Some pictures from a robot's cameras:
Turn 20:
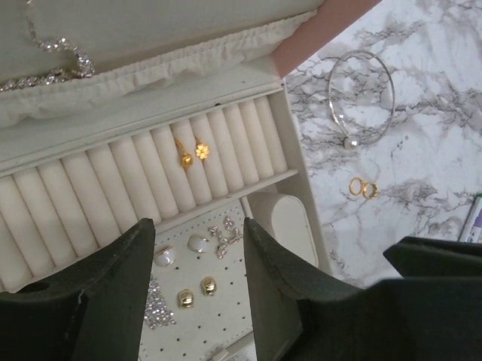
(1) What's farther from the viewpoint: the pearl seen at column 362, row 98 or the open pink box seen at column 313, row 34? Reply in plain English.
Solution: My answer is the pearl.
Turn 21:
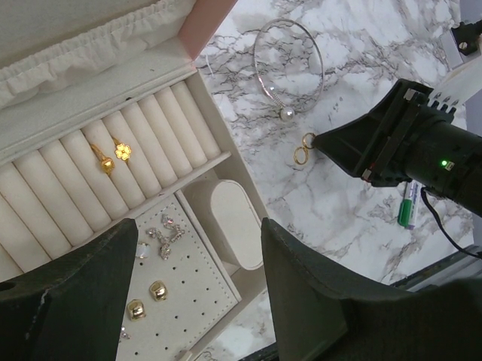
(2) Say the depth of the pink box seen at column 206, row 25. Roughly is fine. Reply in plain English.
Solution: It's roughly 19cm from the lens.
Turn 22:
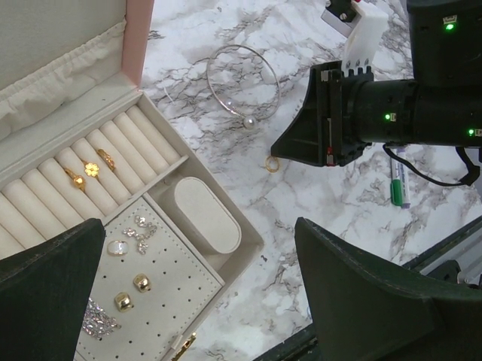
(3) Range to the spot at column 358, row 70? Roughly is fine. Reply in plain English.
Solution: It's 32cm away.
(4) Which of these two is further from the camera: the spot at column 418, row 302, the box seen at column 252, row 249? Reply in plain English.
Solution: The box seen at column 252, row 249 is farther.
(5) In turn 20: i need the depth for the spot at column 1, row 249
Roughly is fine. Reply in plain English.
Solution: Looks like 16cm.
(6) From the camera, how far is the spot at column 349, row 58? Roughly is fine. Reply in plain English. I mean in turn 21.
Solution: Close to 45cm.
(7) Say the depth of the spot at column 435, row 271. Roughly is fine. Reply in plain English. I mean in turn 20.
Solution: It's 23cm away.
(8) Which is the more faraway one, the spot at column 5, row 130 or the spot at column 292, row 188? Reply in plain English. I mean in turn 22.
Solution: The farther one is the spot at column 292, row 188.
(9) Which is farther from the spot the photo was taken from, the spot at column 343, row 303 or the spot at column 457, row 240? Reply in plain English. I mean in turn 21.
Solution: The spot at column 457, row 240 is the more distant one.
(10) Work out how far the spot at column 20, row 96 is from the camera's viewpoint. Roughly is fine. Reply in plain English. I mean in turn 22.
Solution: Looks like 17cm.
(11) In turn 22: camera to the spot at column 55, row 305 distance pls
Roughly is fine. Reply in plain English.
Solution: Somewhere near 10cm.
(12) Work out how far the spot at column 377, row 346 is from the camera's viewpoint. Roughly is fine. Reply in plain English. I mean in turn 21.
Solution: About 5cm from the camera.
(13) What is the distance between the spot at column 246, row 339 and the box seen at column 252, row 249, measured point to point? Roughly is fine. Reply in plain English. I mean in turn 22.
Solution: Approximately 13cm.
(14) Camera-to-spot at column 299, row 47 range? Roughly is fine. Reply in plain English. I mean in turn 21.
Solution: Looks like 39cm.
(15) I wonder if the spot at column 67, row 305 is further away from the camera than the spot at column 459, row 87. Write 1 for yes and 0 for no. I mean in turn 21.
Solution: 0
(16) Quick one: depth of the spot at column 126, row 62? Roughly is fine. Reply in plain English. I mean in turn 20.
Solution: 15cm or so.
